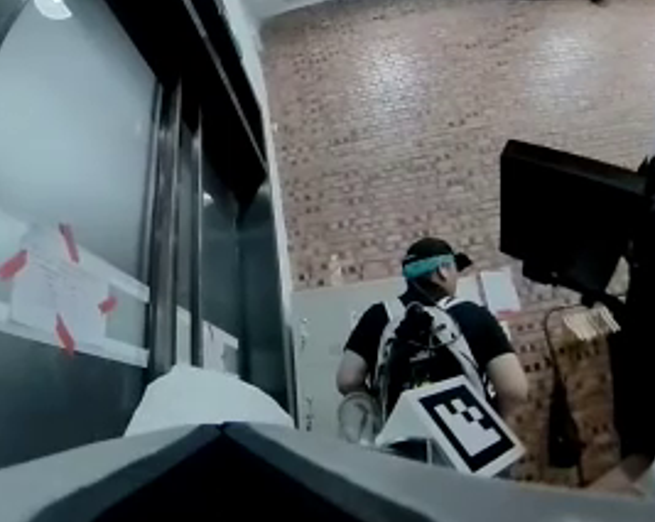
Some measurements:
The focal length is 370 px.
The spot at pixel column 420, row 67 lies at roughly 139.2in from the camera.
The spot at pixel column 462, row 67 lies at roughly 137.2in from the camera.
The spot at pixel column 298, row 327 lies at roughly 83.5in from the camera.
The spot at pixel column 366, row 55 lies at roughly 145.2in from the camera.
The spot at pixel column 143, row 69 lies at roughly 49.2in from the camera.
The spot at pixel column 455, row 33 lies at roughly 146.5in from the camera.
